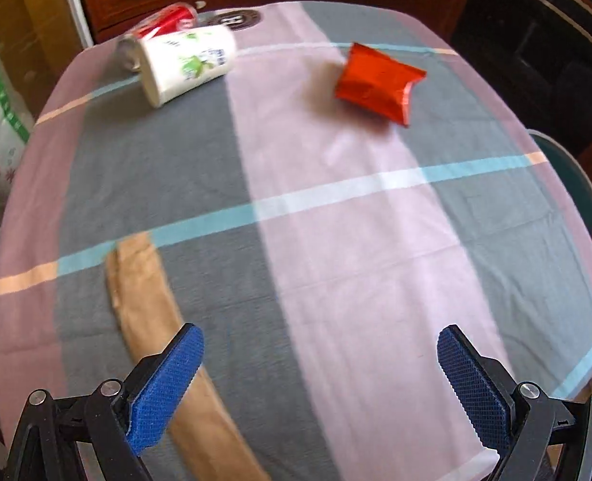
From the look of it, the long brown paper strip at (154, 301) is 16 cm from the camera.
From the look of it, the red foil snack packet at (378, 82) is 22 cm from the camera.
From the look of it, the spot at (461, 354) is 8 cm from the camera.
From the look of it, the red drink can at (166, 20) is 24 cm from the camera.
From the look of it, the spot at (203, 316) is 16 cm from the camera.
From the look of it, the spot at (375, 368) is 15 cm from the camera.
